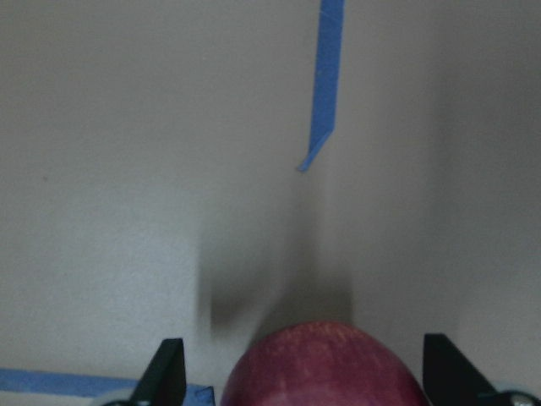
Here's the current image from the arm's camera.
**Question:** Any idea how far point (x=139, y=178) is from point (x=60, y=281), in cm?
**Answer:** 5.6 centimeters

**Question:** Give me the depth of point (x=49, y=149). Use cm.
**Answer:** 16.5 centimeters

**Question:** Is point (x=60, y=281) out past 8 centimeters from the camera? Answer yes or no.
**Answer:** yes

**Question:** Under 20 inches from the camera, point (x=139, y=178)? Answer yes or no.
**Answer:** yes

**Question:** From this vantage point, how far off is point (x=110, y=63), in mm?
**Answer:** 163 millimeters

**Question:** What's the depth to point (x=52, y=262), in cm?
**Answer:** 16.7 centimeters

